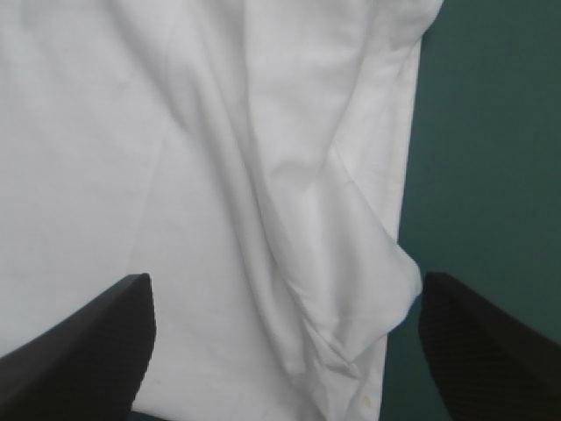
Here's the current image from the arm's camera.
> Which is further off, the point at 358,213 or the T-shirt located at 131,132?
T-shirt located at 131,132
> Say whether the point at 310,342 sits closer to the lens than the point at 253,115 does.
yes
> How far is the T-shirt located at 131,132 to the point at 209,102? (Unit: m) Leave out the unit.
0.051
> The point at 491,106 is how far from the point at 358,213? (Unit: m) Leave out the unit.
0.091
> What is the distance between the camera and the point at 209,102? (Unit: m) Leave out the unit.
0.245
> In this picture, how far from the camera is the point at 217,318? (Unit: m) Leave out the unit.
0.247
> Checking: how far is the point at 491,106 from my camera right now? (Unit: m) Leave out the unit.
0.228
